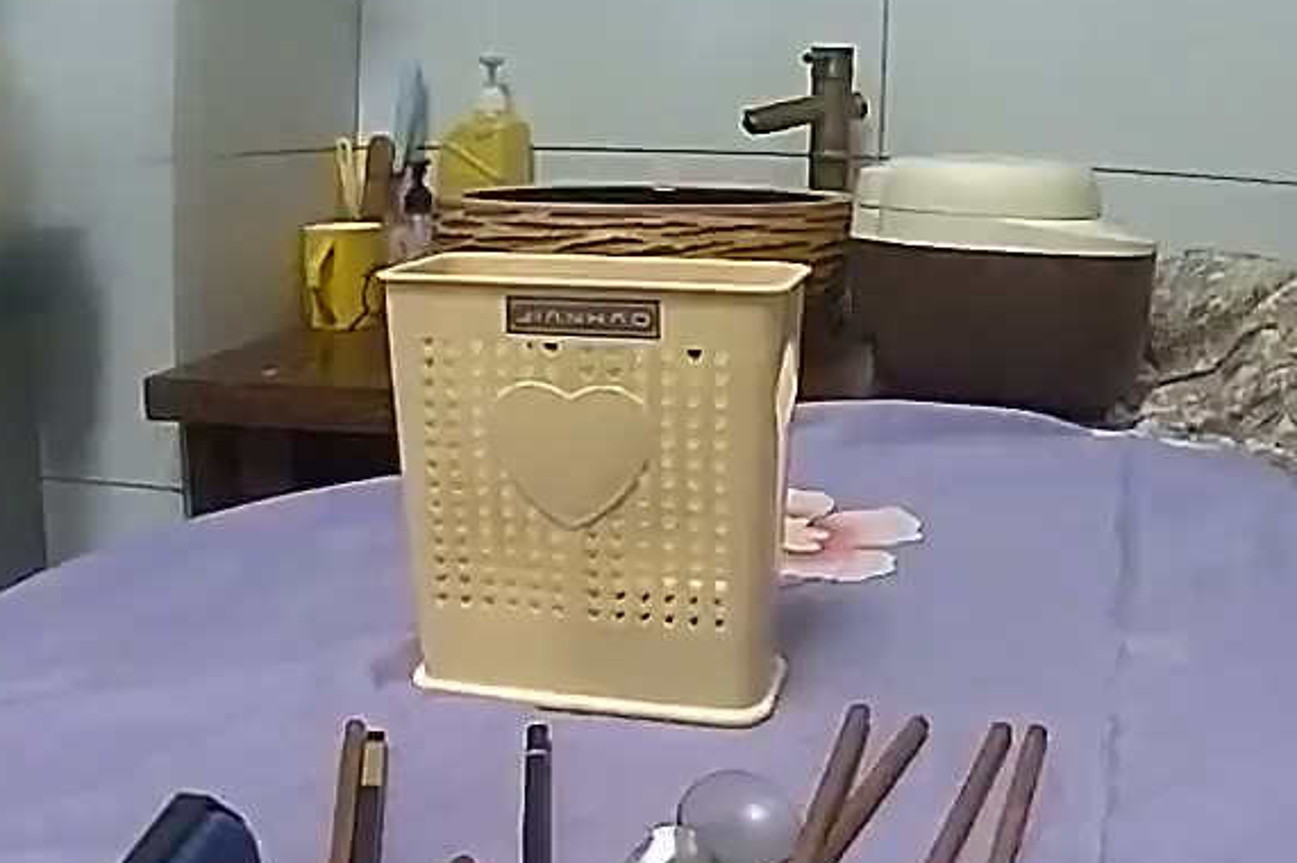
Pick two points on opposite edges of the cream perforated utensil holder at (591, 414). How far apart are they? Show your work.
True size ≈ 13.2 cm
Edges: (406, 478), (782, 494)
Size in pixels = √((782 - 406)² + (494 - 478)²) = 376 px
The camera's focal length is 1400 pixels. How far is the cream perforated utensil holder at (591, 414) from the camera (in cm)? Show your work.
Depth = focal length × true size / size in pixels = 1400 × 13.2 / 376 = 49.1 cm
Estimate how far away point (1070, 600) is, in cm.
60.2
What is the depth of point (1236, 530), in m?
0.697
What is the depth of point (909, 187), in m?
1.001
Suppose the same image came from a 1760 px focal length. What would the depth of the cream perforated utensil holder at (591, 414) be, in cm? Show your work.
Depth = focal length × true size / size in pixels = 1760 × 13.2 / 376 = 61.8 cm
